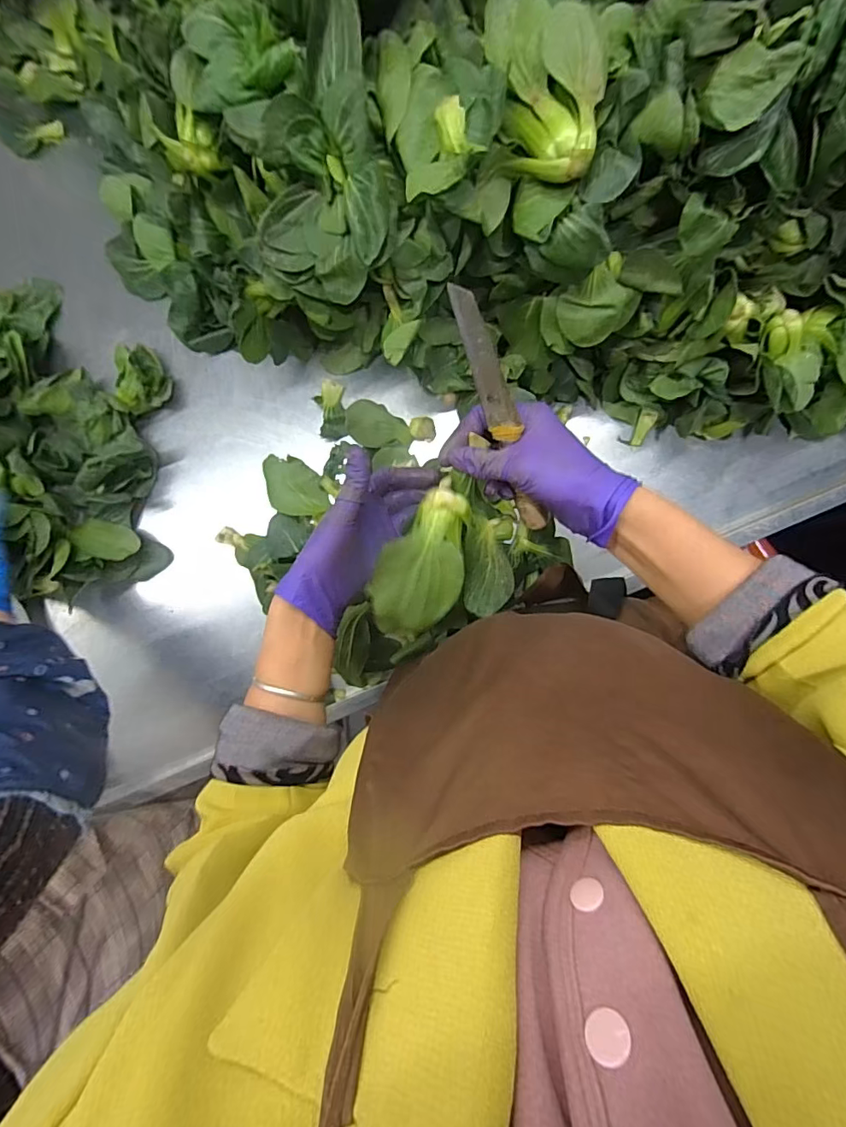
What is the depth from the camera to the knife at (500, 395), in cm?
37.1
